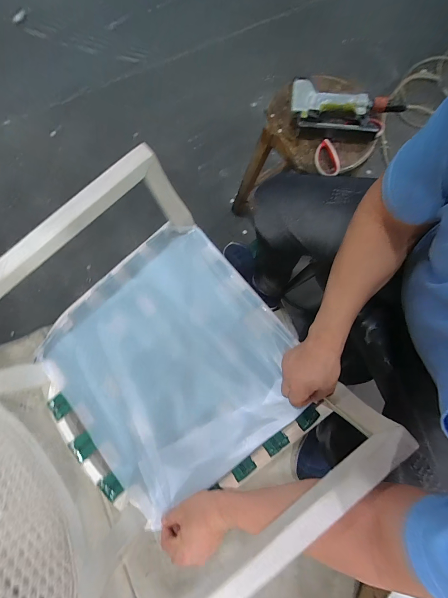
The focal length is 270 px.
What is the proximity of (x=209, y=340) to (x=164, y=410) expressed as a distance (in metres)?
0.160

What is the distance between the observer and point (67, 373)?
1.813 ft

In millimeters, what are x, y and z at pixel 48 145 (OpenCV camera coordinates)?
(-792, -692, 1230)

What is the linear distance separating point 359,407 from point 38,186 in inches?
61.99

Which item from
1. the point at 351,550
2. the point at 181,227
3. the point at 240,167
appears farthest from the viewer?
the point at 240,167

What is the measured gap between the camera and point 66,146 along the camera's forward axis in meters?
1.256

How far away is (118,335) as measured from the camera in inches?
21.93

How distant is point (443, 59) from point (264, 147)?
1.011 metres

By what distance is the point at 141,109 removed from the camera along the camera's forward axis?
1.271 meters

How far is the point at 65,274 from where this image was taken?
1012 millimetres

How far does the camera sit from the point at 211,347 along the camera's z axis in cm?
55.2

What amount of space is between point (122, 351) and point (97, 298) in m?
0.127

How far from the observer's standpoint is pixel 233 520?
0.413 metres

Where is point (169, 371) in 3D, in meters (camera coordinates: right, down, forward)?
(-0.109, 0.146, 0.548)

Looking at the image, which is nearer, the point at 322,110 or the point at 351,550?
the point at 351,550

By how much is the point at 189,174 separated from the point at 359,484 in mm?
1099

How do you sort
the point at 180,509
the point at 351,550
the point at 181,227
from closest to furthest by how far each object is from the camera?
the point at 351,550 → the point at 180,509 → the point at 181,227

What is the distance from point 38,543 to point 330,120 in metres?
0.898

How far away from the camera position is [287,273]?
0.732m

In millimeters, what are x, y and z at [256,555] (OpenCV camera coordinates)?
(38, 299, 319)

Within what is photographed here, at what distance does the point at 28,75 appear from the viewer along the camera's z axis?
1.078 m

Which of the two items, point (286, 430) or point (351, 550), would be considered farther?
point (286, 430)
